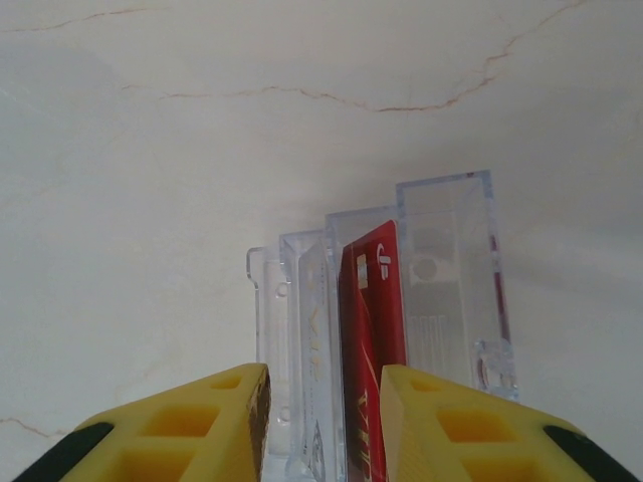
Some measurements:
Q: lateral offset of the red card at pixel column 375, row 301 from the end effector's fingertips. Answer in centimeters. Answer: 1.5 cm right, roughly.
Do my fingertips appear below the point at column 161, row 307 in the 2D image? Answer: Yes.
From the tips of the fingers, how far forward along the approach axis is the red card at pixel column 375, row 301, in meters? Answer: 0.029 m along the approach axis.
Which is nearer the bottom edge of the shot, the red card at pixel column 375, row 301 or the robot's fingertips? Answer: The robot's fingertips are nearer the bottom of the shot than the red card at pixel column 375, row 301.
